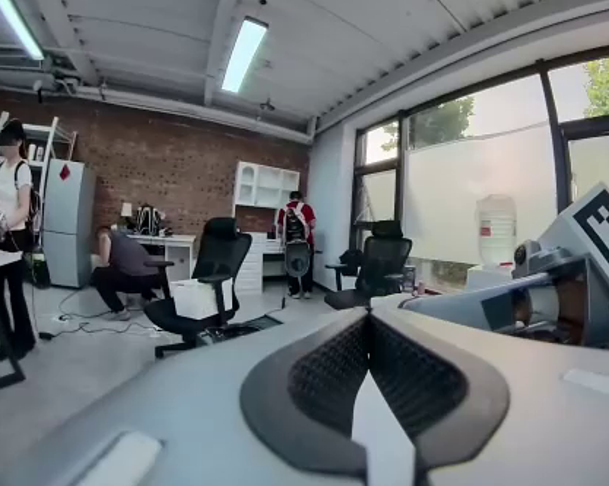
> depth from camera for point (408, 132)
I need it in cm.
Point (408, 132) sits about 226.2 cm away.
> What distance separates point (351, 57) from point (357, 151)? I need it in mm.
Straight line: 1438 mm.
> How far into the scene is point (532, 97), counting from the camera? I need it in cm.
The camera is 92.0 cm from point (532, 97).
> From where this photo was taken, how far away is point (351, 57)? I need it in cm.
Its depth is about 180.8 cm.
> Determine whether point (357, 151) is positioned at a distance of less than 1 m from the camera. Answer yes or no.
No
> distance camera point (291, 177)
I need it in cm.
It's roughly 367.3 cm from the lens.
